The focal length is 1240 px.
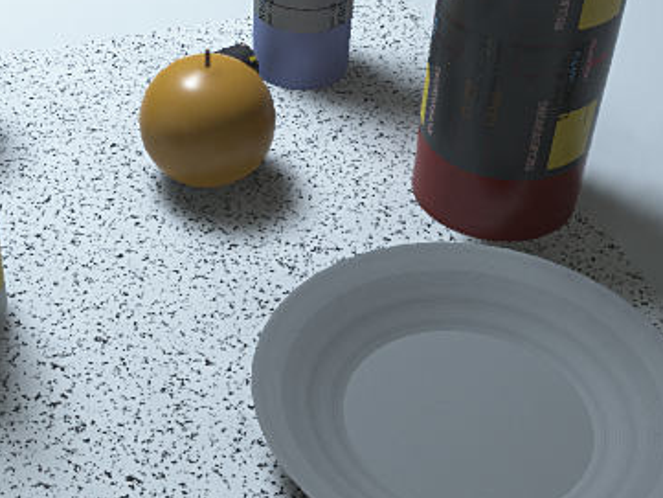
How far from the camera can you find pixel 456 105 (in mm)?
617

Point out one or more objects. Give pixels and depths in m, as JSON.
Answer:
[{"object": "plate", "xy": [478, 408], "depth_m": 0.561}]

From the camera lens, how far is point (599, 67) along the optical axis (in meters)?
0.605

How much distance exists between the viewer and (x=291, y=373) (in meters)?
0.552

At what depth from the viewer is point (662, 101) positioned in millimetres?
767

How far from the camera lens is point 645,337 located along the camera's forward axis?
1.894 feet

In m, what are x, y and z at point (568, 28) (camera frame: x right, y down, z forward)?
(0.106, -0.100, 0.576)

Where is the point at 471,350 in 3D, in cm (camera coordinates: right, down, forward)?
(6.4, 4.7, 58.9)

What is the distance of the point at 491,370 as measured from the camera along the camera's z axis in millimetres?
580

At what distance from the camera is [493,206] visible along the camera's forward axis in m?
0.642

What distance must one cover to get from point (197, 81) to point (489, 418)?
22.5 centimetres

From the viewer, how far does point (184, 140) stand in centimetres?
63.2
